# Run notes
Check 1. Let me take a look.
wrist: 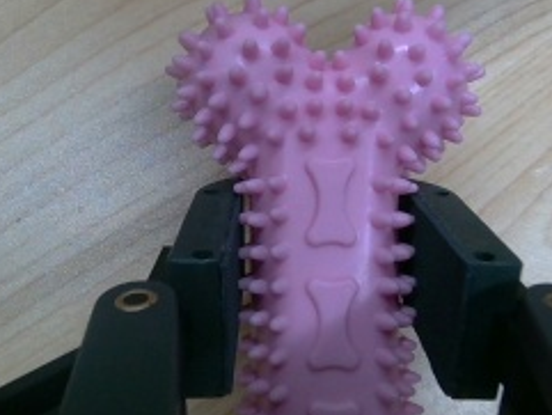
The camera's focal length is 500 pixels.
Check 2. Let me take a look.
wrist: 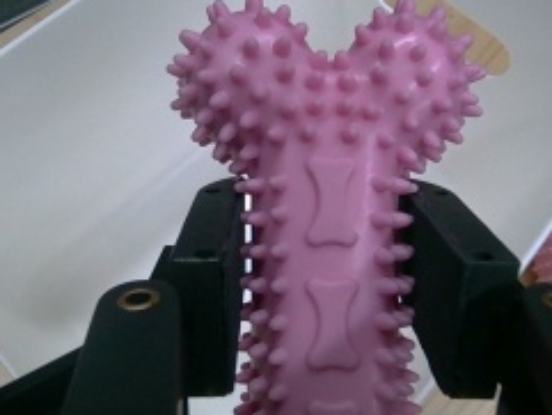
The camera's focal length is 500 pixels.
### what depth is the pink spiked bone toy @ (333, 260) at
0.076 meters

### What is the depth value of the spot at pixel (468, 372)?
0.075 meters

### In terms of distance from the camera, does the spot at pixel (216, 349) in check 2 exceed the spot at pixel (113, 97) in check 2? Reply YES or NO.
NO

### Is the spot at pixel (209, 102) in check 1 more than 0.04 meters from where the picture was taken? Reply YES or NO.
YES

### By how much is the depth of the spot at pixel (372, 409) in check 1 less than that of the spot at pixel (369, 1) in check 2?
0.199 meters

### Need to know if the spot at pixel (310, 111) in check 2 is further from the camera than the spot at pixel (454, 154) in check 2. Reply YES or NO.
NO

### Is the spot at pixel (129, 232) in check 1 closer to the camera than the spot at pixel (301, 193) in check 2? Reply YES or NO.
NO

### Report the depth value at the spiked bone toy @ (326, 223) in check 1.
0.075 meters

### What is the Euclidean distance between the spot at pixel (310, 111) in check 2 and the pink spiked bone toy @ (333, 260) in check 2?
0.023 meters

